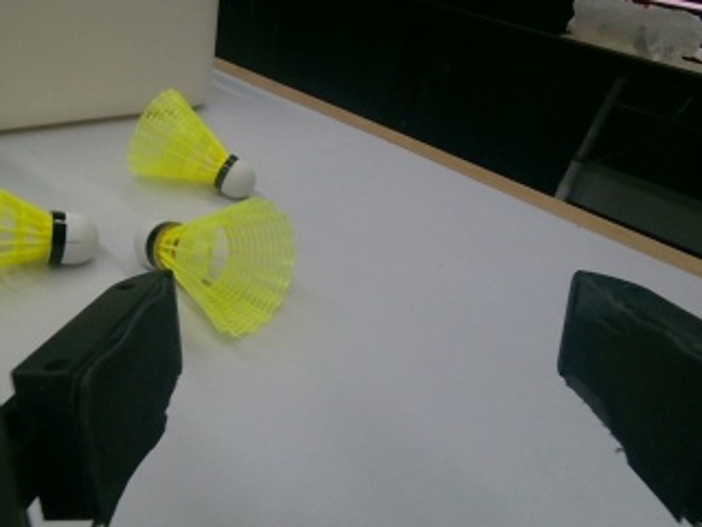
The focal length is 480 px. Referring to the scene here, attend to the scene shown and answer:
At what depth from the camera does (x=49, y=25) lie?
32.7 centimetres

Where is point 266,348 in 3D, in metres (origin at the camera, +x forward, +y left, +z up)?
(0.225, 0.040, -0.040)

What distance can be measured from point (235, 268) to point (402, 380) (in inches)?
3.95

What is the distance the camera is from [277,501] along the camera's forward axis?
0.166 m

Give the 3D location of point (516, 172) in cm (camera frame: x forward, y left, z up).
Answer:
(169.0, -57.5, 31.8)

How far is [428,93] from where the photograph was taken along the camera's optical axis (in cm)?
152.5

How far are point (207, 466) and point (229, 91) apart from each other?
0.461 m

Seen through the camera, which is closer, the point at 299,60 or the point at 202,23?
the point at 202,23

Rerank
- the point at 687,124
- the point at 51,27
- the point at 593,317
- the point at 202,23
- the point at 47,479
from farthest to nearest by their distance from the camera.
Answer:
the point at 687,124
the point at 202,23
the point at 51,27
the point at 593,317
the point at 47,479

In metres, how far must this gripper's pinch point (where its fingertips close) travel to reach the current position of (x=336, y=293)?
0.160

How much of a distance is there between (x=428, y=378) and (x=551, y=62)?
152.1cm

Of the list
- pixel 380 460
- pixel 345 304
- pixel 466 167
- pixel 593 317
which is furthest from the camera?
pixel 466 167

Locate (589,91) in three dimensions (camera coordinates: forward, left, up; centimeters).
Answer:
(146.9, -71.8, 52.1)

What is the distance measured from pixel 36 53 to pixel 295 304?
272 mm

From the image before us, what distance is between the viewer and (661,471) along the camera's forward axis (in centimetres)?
7.4

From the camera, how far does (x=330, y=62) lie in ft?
5.238

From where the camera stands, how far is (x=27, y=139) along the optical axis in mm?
345

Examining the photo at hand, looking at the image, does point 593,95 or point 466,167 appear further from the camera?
point 593,95

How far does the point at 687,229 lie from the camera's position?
152.5 cm

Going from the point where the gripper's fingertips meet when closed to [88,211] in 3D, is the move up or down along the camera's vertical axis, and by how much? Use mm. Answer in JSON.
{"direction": "up", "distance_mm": 38}

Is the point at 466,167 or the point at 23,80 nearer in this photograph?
the point at 23,80

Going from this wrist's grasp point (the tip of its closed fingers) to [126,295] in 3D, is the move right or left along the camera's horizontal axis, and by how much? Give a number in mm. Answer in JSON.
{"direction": "left", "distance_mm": 43}

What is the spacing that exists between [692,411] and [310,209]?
0.961ft

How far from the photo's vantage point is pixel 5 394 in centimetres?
17.5

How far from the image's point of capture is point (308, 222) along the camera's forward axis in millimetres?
331

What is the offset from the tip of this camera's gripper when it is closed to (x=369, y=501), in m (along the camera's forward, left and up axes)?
(0.061, -0.003, -0.080)

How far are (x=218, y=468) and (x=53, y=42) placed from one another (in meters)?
0.332
